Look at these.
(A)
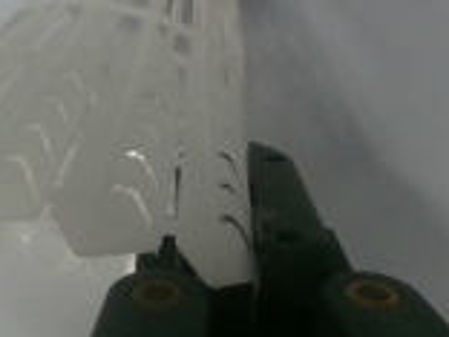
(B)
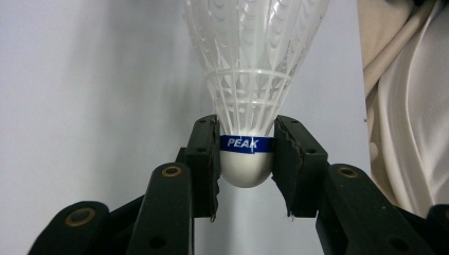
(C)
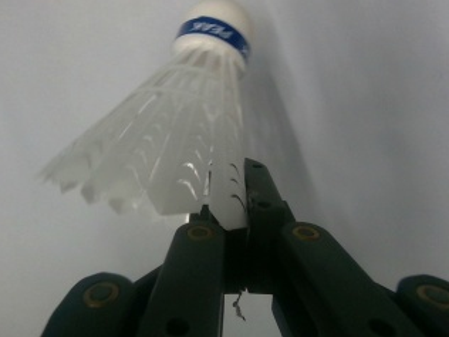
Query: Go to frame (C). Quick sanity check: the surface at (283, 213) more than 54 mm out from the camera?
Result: yes
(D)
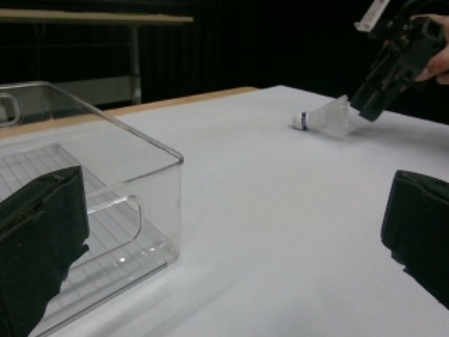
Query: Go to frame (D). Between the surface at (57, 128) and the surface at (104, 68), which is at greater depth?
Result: the surface at (104, 68)
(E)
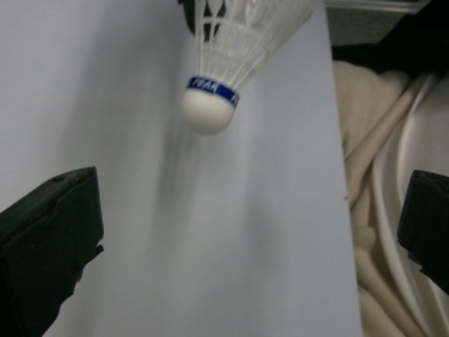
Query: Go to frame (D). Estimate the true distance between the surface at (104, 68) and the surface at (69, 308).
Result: 1875 mm
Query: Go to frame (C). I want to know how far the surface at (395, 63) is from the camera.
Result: 137 mm
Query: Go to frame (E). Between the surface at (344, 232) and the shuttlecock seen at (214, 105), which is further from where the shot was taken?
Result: the surface at (344, 232)
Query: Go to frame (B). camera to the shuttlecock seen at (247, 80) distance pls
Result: 86 mm
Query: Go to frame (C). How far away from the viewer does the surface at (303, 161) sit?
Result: 144 mm
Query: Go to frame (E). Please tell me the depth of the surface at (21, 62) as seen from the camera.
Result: 270 mm
